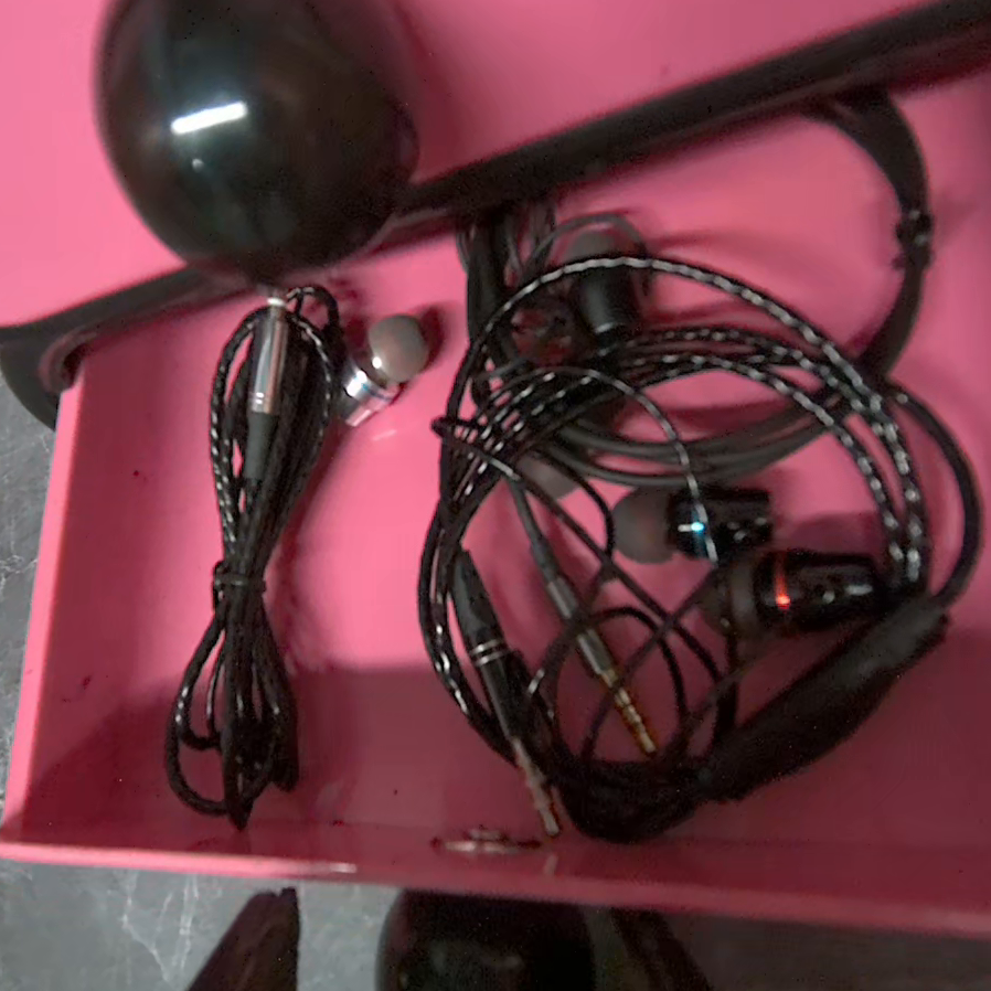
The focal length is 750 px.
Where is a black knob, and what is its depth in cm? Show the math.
Position in the image: (259, 136)
Endpoints: (101, 134), (401, 57)
Size in the image = √((401 − 101)² + (134 − 57)²) = 310 px
Actual size ≈ 2.8 cm
Depth = focal length × actual size / size in the image = 750 × 2.8 / 310 = 6.8 cm
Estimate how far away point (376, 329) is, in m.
0.15
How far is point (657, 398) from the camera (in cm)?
12.6
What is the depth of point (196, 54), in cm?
6.2
